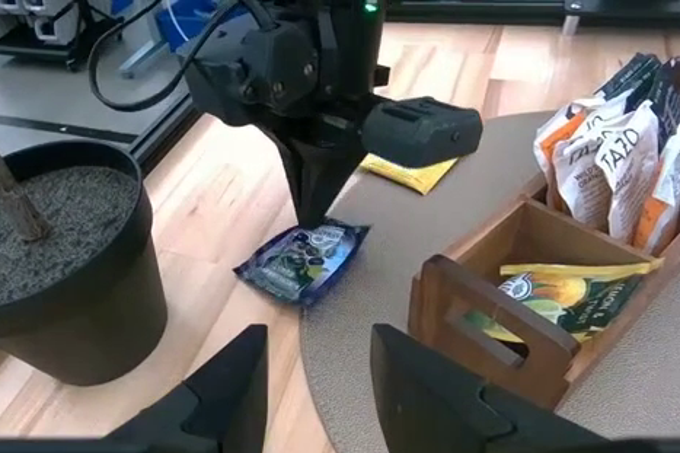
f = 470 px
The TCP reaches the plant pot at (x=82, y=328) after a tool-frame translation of 102mm to the left, 47mm down and 99mm forward.
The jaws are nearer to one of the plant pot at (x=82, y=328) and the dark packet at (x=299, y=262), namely the plant pot.
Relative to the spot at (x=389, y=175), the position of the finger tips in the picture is lower.
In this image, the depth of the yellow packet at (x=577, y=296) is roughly 219mm.
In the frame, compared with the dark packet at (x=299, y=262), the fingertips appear lower.
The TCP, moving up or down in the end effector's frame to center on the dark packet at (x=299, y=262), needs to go 46mm down.
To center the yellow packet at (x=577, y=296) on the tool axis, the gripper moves 129mm to the right and 32mm down.
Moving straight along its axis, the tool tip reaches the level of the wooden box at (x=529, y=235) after 149mm.
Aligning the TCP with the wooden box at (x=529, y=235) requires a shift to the right.
